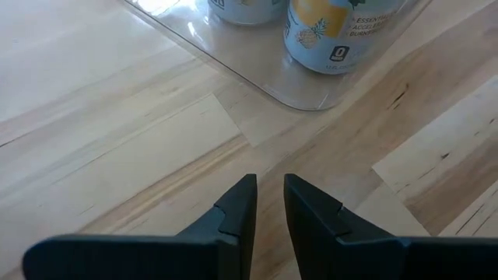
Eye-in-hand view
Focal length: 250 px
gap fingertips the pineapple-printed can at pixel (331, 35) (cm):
7.7
